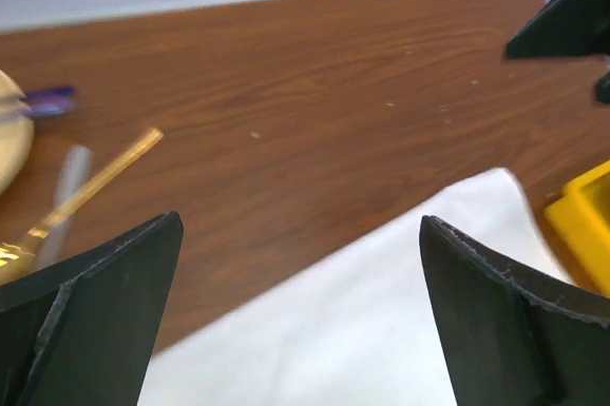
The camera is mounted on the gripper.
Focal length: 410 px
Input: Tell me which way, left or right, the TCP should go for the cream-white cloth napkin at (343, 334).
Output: My answer: right.
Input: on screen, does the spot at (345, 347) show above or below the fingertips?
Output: In the frame, the spot at (345, 347) is below the fingertips.
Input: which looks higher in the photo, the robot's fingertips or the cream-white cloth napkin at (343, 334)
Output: The robot's fingertips are higher in the photo.
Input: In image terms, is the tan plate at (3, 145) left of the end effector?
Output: Yes
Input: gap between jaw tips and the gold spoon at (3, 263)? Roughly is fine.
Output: I'd put it at 29cm.
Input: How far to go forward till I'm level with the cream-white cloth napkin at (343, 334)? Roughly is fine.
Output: The cream-white cloth napkin at (343, 334) is 5cm ahead.
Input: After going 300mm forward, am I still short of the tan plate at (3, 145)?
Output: No
